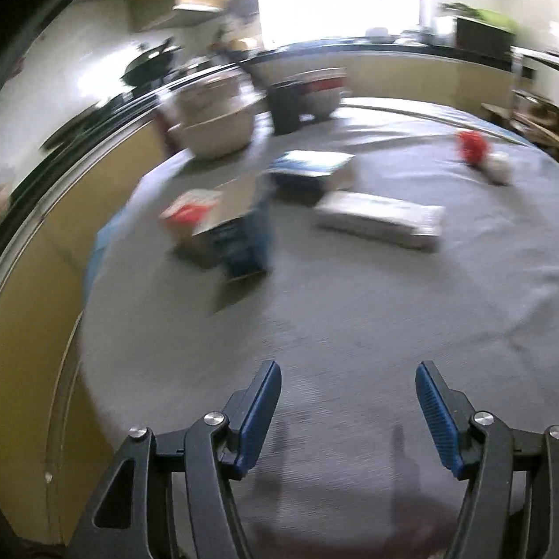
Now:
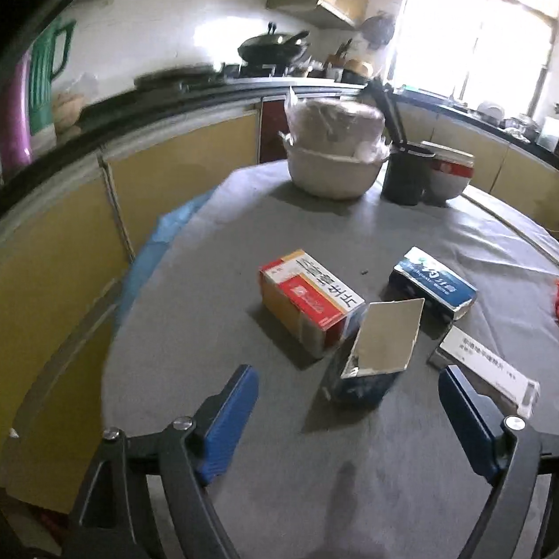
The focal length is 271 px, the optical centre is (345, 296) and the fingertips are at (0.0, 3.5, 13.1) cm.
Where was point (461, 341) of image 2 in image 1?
[342, 198]
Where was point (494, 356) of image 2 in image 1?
[381, 198]
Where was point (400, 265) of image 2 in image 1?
[275, 167]
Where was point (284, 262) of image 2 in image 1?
[174, 201]
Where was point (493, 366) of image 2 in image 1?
[380, 206]
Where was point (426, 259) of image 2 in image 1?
[302, 154]
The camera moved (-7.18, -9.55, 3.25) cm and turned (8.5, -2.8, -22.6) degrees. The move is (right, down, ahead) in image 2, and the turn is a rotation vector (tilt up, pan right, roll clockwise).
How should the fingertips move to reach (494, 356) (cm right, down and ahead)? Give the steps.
Match in image 1: (381, 198)
Lens distortion: too large to triangulate
Depth ≈ 23.5 cm
Right of the camera ≈ 14.7 cm
Down from the camera ≈ 5.9 cm
From the fingertips = (right, down, depth) − fingertips = (14.7, 5.9, 23.5) − (0.0, 3.5, 13.1) = (14.7, 2.4, 10.4) cm
Between the fingers? no
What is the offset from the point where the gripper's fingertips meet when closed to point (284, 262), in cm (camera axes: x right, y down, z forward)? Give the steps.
Match in image 1: (174, 201)
Lens distortion: too large to triangulate
Depth ≈ 23.0 cm
Right of the camera ≈ -5.3 cm
Down from the camera ≈ -3.0 cm
From the fingertips = (right, down, depth) − fingertips = (-5.3, -3.0, 23.0) − (0.0, 3.5, 13.1) = (-5.3, -6.5, 9.9) cm
Between the fingers? no
